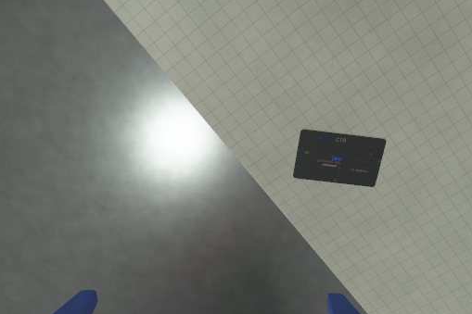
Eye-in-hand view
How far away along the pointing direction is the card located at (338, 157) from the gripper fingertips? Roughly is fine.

Around 26 centimetres to go.

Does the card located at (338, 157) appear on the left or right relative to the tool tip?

Right!

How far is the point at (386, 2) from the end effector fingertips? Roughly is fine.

30 centimetres in a straight line.

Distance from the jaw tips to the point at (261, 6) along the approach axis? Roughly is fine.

That'd be 27 centimetres.

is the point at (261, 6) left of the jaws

No.

